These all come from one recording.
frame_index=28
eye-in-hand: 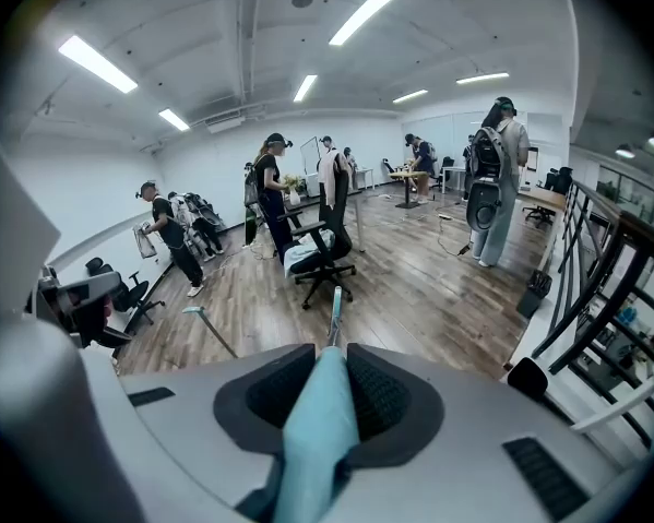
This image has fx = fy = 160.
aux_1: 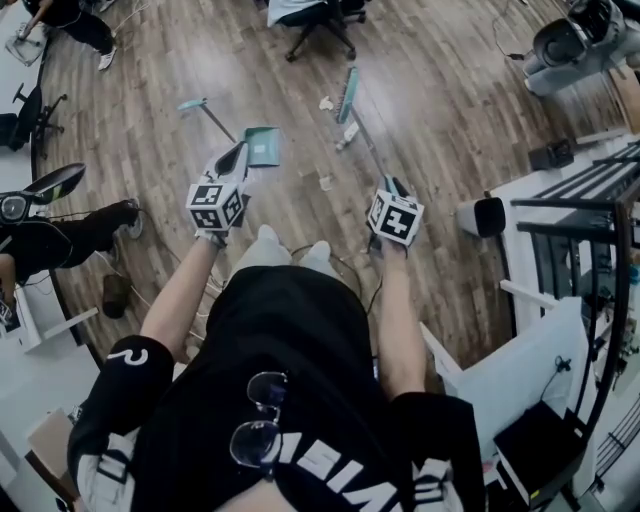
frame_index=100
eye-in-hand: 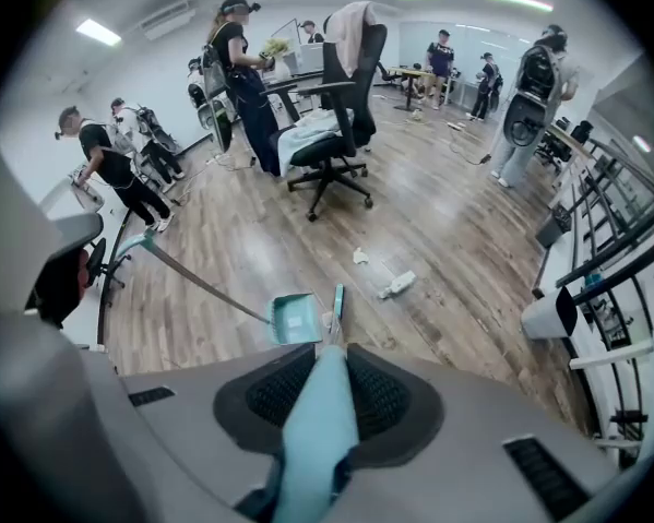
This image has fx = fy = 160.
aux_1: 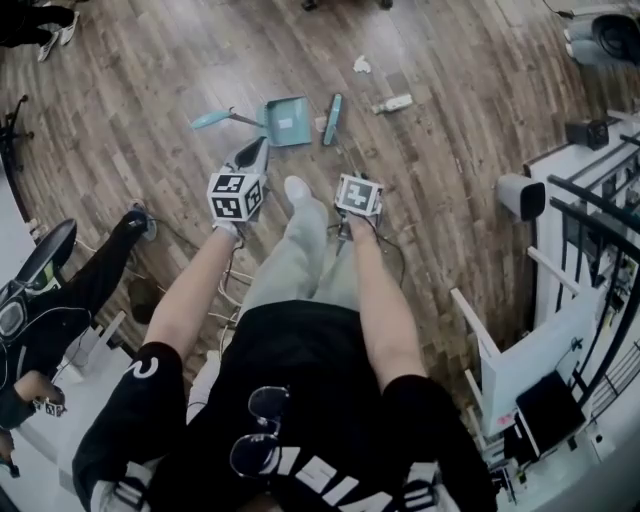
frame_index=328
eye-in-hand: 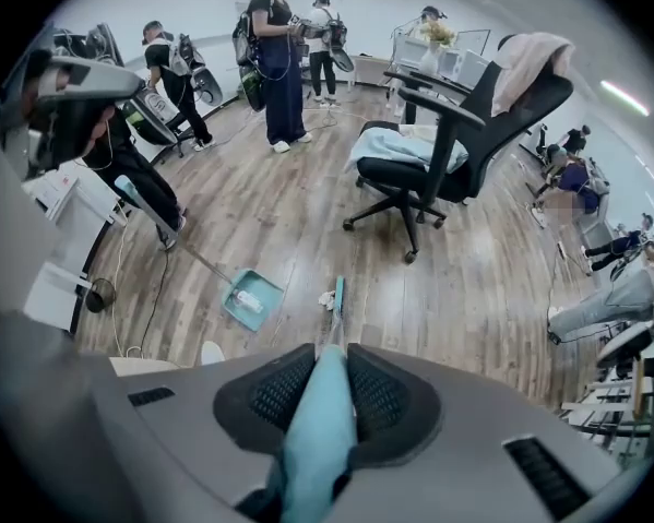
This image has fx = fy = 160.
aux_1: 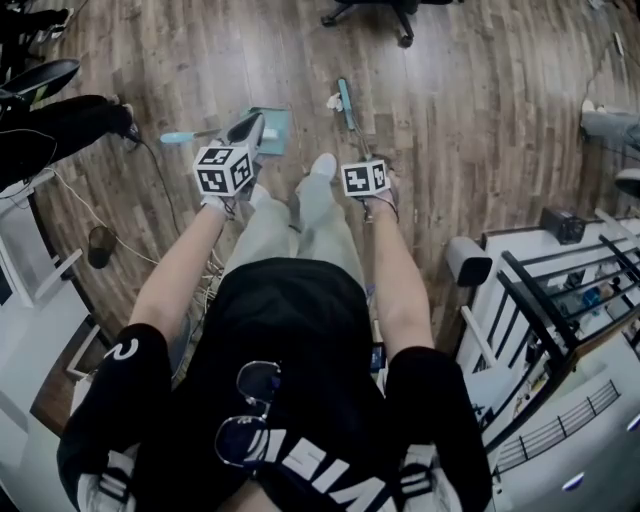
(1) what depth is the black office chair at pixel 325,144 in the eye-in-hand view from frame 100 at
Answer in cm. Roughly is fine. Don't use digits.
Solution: seventy centimetres
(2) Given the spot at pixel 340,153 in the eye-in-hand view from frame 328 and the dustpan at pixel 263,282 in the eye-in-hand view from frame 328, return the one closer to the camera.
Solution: the dustpan at pixel 263,282 in the eye-in-hand view from frame 328
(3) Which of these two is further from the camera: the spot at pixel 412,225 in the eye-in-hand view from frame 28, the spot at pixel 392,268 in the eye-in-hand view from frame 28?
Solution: the spot at pixel 412,225 in the eye-in-hand view from frame 28
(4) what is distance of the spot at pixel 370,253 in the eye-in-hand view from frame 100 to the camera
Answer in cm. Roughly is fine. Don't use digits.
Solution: eighty-eight centimetres
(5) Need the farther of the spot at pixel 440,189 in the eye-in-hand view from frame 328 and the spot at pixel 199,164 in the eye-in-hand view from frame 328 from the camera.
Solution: the spot at pixel 199,164 in the eye-in-hand view from frame 328
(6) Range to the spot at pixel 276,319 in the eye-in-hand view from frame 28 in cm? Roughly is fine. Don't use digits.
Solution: one hundred forty-one centimetres
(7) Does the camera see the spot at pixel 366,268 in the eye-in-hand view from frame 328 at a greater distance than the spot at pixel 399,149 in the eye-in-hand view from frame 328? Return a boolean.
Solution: true
